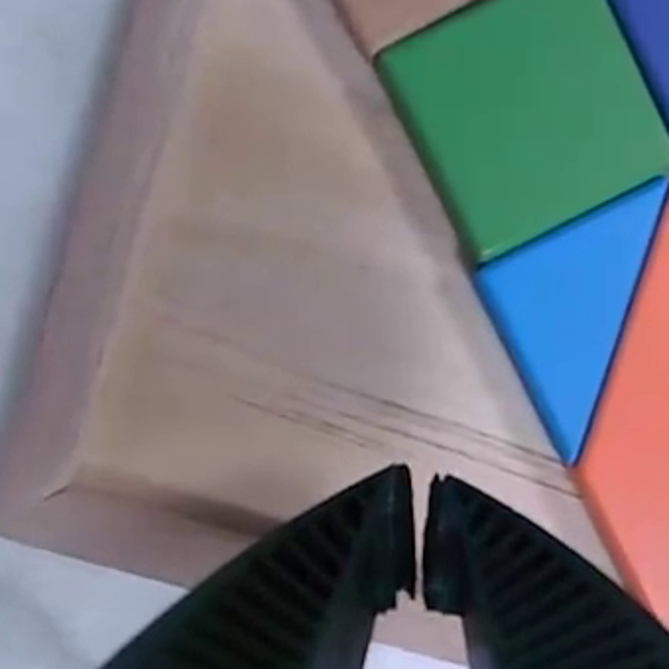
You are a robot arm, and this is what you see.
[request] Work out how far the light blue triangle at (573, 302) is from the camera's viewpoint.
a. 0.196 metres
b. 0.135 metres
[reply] b
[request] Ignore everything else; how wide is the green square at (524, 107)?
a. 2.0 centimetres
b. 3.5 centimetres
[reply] b
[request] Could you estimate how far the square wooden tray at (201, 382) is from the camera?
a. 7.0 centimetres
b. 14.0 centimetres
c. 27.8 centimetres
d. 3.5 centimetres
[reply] b
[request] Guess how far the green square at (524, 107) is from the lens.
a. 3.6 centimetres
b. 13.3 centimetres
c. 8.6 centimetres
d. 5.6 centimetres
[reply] b
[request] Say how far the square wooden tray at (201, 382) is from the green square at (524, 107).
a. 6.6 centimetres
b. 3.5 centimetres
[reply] a
